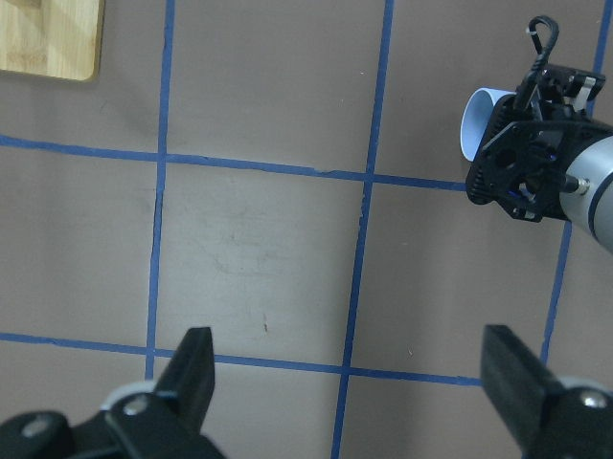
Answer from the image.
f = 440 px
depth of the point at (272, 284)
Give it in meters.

The camera is separated from the point at (272, 284) by 0.529 meters.

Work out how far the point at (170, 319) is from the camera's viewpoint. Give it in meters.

In camera coordinates, the point at (170, 319) has a depth of 0.533 meters.

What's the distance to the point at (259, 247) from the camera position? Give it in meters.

From the viewpoint of this photo, the point at (259, 247) is 0.526 meters away.

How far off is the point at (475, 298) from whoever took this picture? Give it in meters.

Seen from the camera, the point at (475, 298) lies at a depth of 0.531 meters.

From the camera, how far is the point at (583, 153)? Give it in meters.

The distance from the camera to the point at (583, 153) is 0.321 meters.

